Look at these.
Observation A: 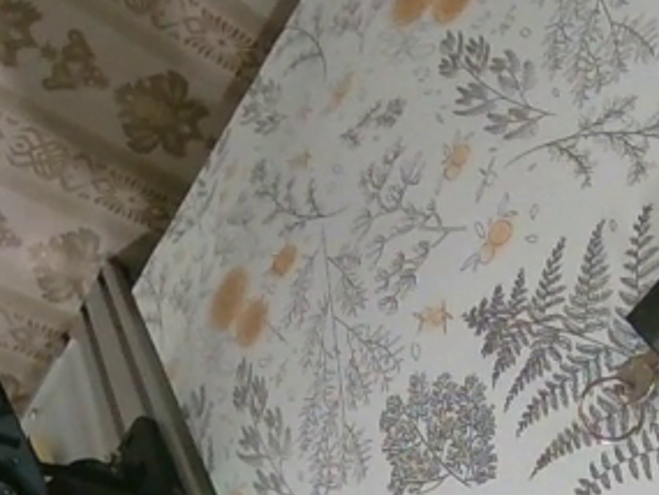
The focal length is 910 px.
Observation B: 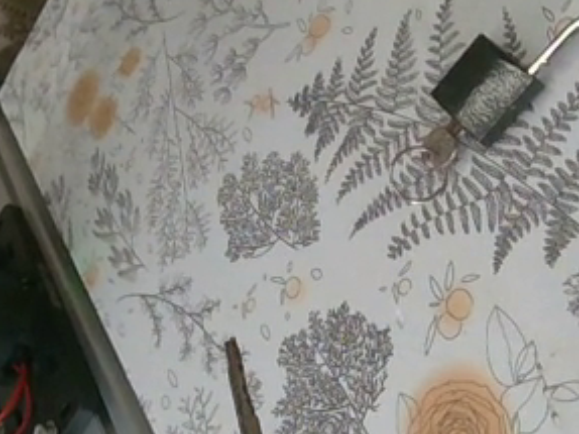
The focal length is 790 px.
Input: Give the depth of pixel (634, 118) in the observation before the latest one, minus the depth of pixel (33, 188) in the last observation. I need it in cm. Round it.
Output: -21 cm.
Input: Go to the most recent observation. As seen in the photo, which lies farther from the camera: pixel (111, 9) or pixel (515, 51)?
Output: Pixel (111, 9).
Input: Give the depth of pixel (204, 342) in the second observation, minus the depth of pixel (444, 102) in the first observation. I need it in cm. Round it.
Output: -8 cm.
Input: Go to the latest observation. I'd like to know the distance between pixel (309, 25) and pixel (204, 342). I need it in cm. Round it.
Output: About 15 cm.
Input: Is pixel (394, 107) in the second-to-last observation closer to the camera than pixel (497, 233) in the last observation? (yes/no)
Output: No.
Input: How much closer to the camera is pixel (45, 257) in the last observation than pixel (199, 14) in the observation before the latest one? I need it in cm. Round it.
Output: 21 cm.
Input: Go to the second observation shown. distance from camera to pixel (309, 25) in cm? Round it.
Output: About 37 cm.
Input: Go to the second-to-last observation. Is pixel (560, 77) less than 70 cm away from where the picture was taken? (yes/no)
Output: Yes.
